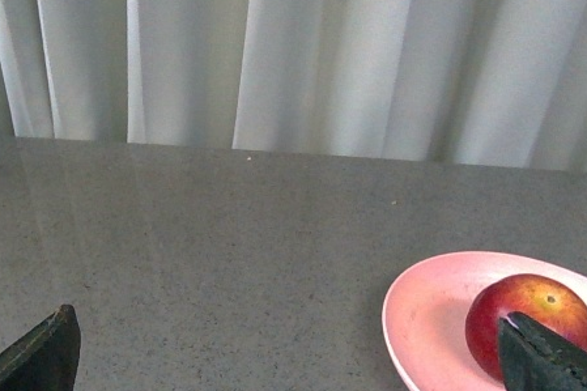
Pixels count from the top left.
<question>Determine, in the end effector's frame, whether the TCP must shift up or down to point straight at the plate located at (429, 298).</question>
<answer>down</answer>
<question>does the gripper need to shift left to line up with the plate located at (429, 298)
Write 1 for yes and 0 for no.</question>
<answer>0</answer>
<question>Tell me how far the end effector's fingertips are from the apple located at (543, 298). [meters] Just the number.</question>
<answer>0.334</answer>
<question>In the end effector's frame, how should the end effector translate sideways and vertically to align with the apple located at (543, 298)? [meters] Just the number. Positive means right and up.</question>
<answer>0.207, -0.161</answer>
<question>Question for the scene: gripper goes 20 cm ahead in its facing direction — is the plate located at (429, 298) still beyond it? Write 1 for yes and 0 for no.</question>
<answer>1</answer>
